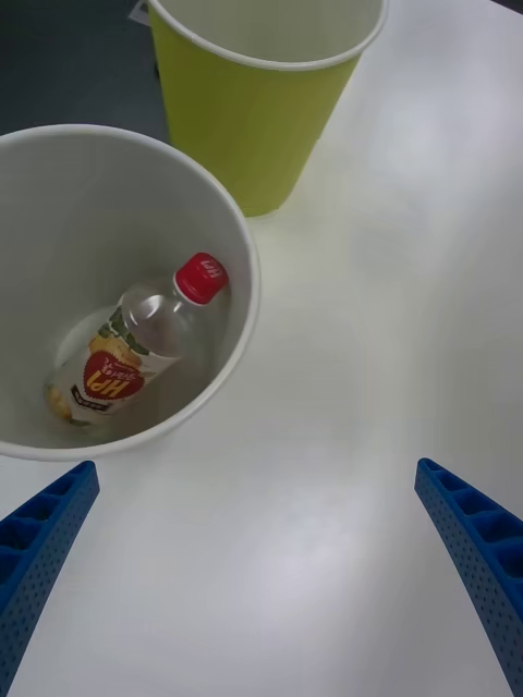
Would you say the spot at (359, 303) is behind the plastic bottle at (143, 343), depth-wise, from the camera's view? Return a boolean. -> true
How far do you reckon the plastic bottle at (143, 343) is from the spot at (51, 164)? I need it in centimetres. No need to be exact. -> Straight line: 13 centimetres.
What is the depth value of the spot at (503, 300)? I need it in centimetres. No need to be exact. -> Approximately 56 centimetres.
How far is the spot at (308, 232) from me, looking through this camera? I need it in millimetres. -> The spot at (308, 232) sits about 550 millimetres away.
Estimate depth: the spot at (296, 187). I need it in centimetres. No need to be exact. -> Looks like 57 centimetres.
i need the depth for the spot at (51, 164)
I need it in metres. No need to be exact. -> Somewhere near 0.29 metres.
